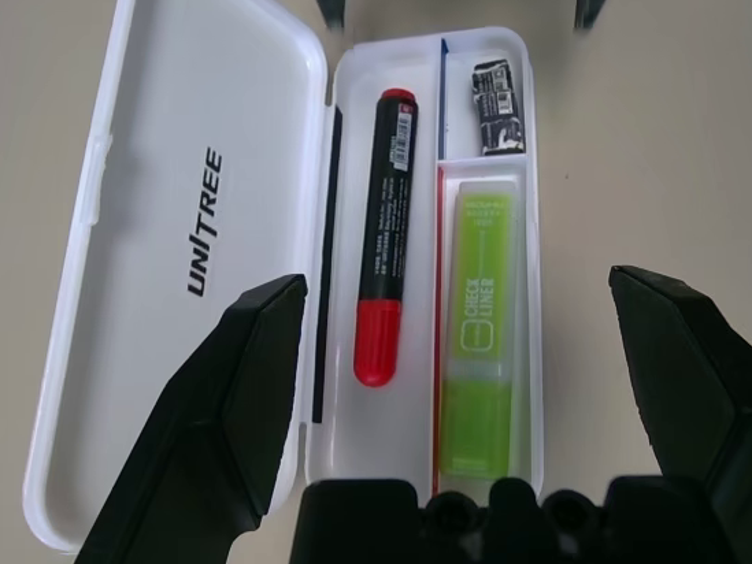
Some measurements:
<question>longest dimension the lime-green highlighter
Use centimeters. A rough figure will do. Reply in plain English.</question>
<answer>Around 11 cm long.</answer>
<question>If you measured the red-capped black marker with a tape, what would you get along its longest side (centimeters)? A rough figure will do. Reply in plain English.</question>
<answer>I'd say 13 cm.</answer>
